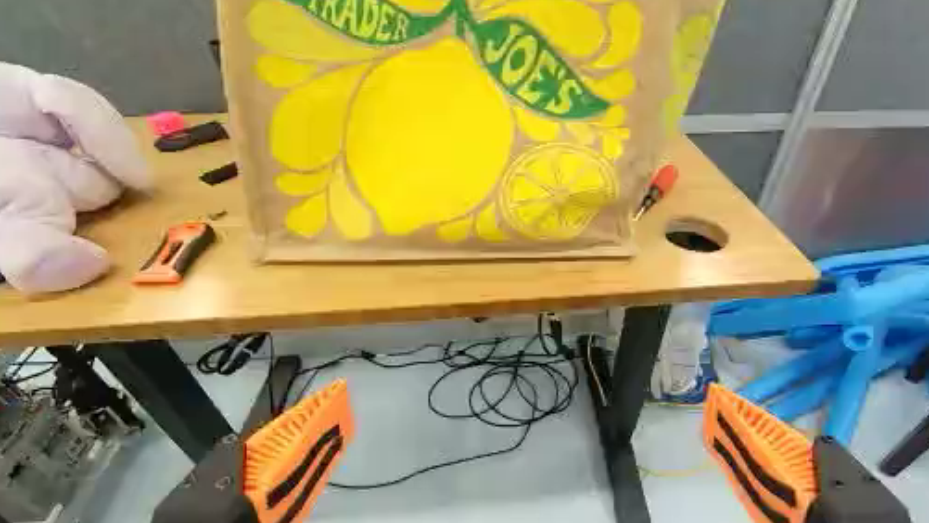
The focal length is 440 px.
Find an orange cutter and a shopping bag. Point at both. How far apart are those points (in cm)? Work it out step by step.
Orange cutter: at (177, 253), depth ≈ 48.2 cm
Shopping bag: at (427, 121), depth ≈ 44.8 cm
Gap in the image plane ≈ 31.2 cm
Depth gap = 48.2 − 44.8 = 3.4 cm
Distance = √(gap in the image plane² + depth gap²) = √(31.2² + 3.4²) = 31.4 cm
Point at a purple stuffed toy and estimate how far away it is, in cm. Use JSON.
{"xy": [28, 178], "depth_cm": 43.9}
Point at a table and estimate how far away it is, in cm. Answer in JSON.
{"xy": [473, 290], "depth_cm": 46.5}
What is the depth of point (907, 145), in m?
1.12
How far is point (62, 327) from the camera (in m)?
0.42
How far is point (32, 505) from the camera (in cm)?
82.0
